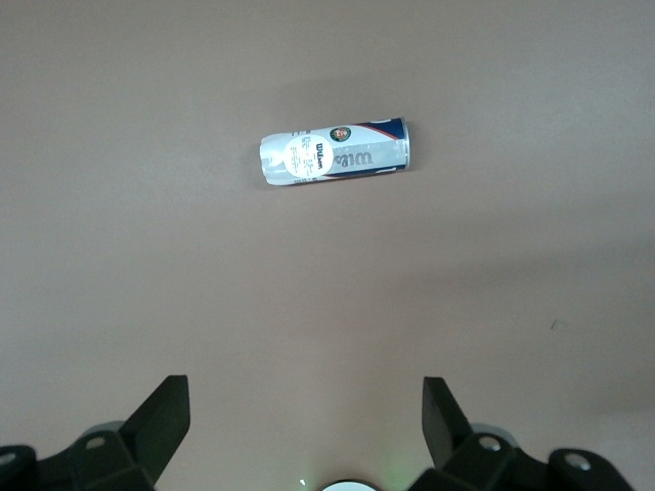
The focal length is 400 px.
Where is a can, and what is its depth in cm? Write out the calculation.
Position in the image: (374, 147)
Edges: (261, 162), (409, 143)
Size in pixels = sqrt((409 - 261)^2 + (162 - 143)^2) = 149 px
True size ≈ 21.0 cm
Distance from the camera = focal length * true size / size in pixels = 400 * 21.0 / 149 = 56.4 cm
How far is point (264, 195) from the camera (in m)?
0.634
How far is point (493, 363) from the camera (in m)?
0.673
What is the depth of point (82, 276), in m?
0.663
